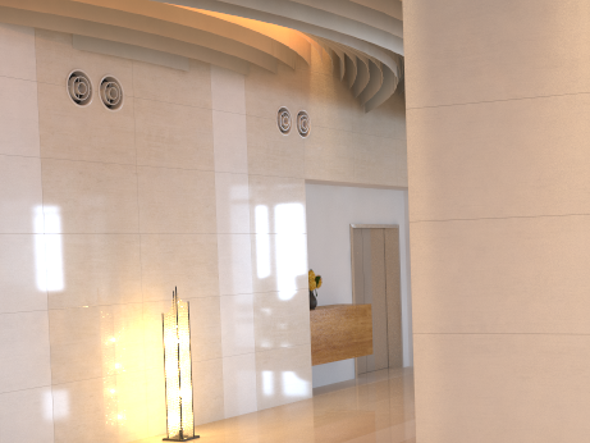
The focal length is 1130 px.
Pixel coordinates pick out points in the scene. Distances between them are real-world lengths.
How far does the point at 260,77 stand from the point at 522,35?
23.4 feet

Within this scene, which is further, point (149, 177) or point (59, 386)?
point (149, 177)

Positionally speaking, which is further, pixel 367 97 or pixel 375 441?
pixel 367 97

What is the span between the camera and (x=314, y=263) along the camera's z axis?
1463 centimetres

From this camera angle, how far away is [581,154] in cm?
579

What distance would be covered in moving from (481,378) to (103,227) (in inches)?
214

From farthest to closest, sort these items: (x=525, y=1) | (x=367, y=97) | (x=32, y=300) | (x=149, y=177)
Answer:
(x=367, y=97) > (x=149, y=177) > (x=32, y=300) > (x=525, y=1)

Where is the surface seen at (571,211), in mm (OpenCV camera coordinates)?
(1436, -55, 5817)

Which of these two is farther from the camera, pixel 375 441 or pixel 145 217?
pixel 145 217

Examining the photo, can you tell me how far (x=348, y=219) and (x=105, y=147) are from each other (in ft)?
17.3

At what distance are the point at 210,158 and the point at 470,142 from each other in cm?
622

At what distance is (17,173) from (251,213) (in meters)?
3.33

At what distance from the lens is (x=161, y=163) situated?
1143 cm

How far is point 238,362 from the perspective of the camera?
40.4 feet

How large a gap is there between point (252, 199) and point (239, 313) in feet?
4.18

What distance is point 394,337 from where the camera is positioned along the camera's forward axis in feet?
54.4

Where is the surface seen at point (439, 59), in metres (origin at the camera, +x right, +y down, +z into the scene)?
(0.79, -0.88, 6.24)

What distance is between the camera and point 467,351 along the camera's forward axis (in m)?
6.13

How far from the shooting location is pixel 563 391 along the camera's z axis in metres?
5.83

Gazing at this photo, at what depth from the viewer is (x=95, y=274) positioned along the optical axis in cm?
1057

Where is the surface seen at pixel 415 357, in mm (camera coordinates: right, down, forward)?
(671, 763, 6310)

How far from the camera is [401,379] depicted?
590 inches

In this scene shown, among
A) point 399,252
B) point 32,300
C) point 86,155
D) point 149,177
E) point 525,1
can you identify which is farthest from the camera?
point 399,252
